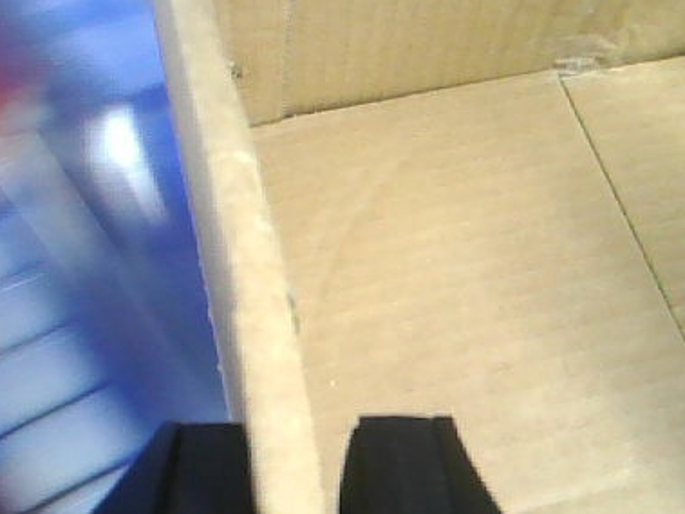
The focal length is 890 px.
1. Determine whether the open brown carton at <508, 330> is positioned at a distance of less than 0.1 meters from the camera. Yes or no?
No.
2. Compute the depth of point <64, 368> in camera coordinates. Measure in m.
0.350 meters.
3. Estimate depth: point <656, 469>. Measure in m.
0.298 meters.
4. what's the real distance point <656, 469> to the open brown carton at <508, 330>
Measure in m.
0.063 meters.
